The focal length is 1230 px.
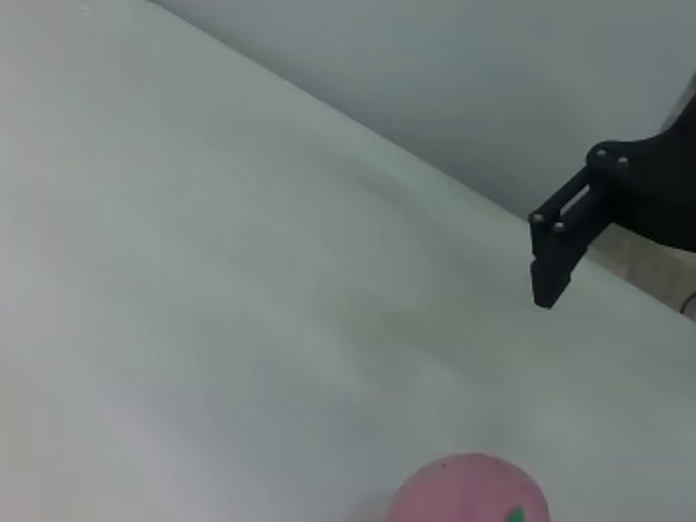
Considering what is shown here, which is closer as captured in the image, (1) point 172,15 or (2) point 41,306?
(2) point 41,306

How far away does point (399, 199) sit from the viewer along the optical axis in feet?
2.59

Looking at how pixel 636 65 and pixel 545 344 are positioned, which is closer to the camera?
pixel 545 344

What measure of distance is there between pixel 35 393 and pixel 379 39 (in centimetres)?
55.0

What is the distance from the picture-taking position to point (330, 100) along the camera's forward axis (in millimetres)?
930

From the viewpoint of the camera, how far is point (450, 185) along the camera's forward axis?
0.87m

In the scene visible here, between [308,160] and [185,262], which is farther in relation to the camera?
[308,160]

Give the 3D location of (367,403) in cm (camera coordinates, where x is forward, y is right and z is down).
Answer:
(51.9, 0.8, 6.0)

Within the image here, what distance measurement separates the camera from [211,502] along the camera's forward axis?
406mm

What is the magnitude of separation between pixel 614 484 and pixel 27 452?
0.933 ft

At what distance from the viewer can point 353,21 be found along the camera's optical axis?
0.91 m

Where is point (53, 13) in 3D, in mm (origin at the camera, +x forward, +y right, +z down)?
(791, -189, -159)

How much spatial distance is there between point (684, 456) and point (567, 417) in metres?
0.07

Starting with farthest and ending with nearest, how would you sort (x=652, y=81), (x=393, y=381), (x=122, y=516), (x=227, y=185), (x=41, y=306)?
1. (x=652, y=81)
2. (x=227, y=185)
3. (x=393, y=381)
4. (x=41, y=306)
5. (x=122, y=516)

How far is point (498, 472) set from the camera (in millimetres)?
414

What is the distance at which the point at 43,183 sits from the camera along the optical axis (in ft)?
1.84

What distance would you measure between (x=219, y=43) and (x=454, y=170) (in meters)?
0.20

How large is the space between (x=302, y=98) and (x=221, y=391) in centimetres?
45.4

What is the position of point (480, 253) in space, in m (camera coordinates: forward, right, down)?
(0.765, 0.082, -0.004)

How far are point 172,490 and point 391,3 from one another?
22.31 inches

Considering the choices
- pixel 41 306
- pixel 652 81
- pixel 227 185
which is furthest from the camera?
pixel 652 81

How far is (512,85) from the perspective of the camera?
2.899 feet

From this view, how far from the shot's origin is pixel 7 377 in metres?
0.41
